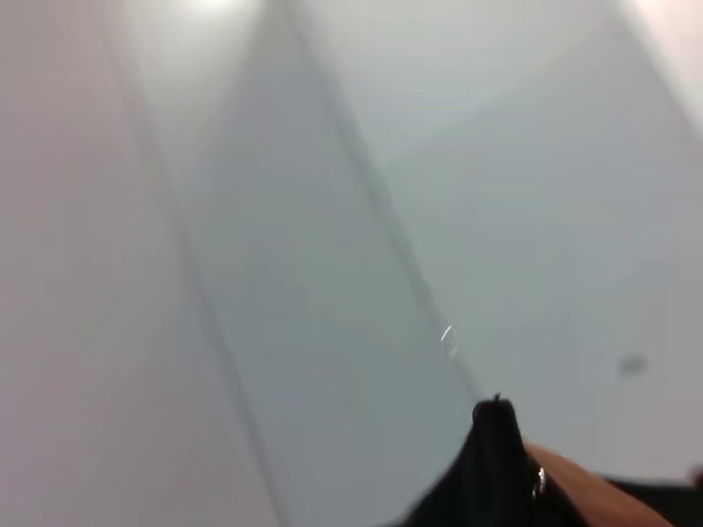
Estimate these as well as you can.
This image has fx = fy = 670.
lens-to-surface at (634, 200) distance: 749 mm
distance camera to the surface at (64, 153): 648 mm
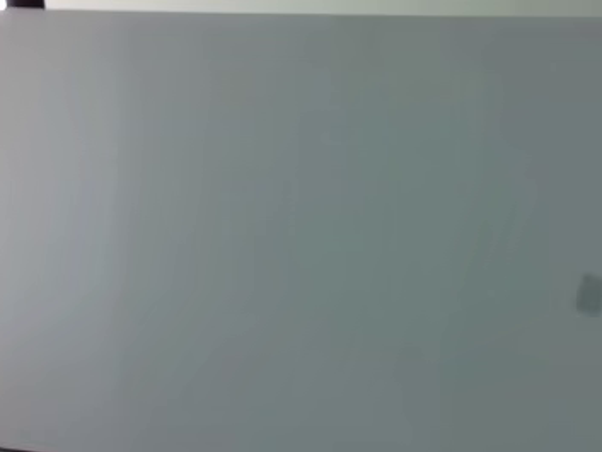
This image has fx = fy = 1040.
lens-to-surface at (340, 116) distance: 706 mm
distance camera to the surface at (16, 287): 800 mm
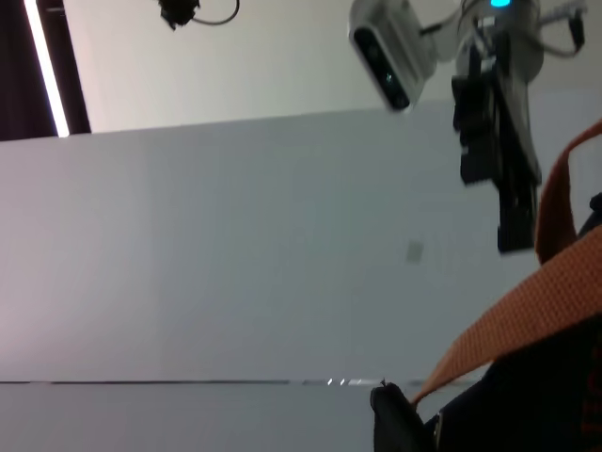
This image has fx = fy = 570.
lens-to-surface at (71, 382) distance: 827 mm
distance camera to the surface at (151, 219): 756 mm
